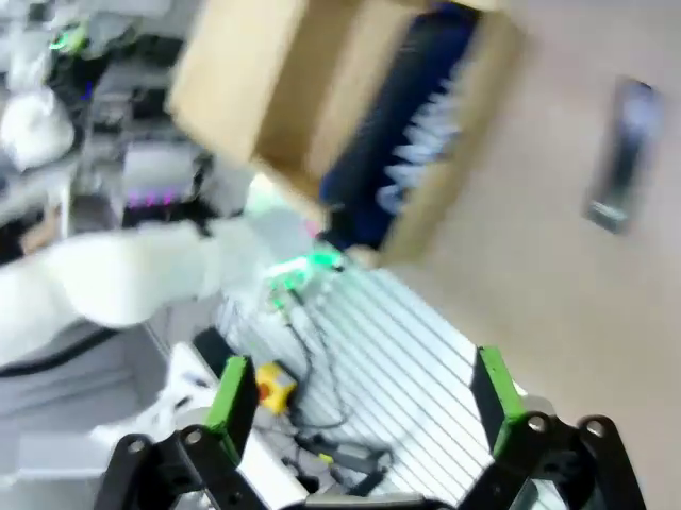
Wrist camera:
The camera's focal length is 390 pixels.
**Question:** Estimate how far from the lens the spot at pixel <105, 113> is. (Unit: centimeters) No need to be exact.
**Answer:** 186cm or so.

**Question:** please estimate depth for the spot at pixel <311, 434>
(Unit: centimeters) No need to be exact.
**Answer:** That's 75cm.

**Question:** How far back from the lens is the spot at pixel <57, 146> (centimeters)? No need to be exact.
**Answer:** 47cm.

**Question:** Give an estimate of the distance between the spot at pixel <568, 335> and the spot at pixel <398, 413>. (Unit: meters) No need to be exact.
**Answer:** It comes to 0.38m.

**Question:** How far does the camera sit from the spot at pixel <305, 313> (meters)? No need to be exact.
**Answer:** Close to 0.69m.

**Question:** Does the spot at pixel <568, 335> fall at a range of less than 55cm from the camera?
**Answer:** Yes.

